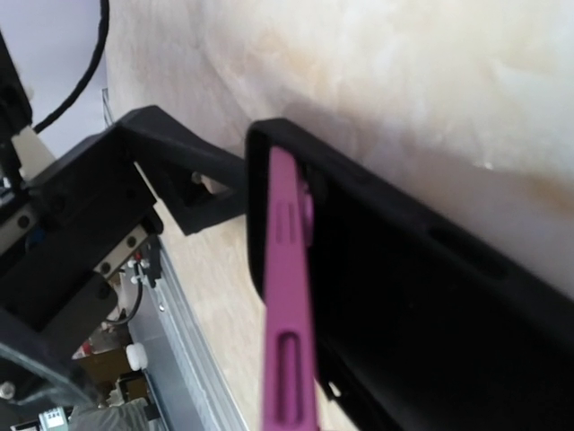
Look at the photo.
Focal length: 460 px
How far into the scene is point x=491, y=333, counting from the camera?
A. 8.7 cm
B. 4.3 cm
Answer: A
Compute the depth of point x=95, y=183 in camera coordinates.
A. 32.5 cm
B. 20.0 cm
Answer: B
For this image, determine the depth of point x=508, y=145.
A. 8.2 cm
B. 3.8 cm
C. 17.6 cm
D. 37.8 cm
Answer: A
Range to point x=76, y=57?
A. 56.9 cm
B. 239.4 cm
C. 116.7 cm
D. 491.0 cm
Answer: A
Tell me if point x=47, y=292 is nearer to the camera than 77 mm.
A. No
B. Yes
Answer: A
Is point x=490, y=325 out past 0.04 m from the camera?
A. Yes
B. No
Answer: A
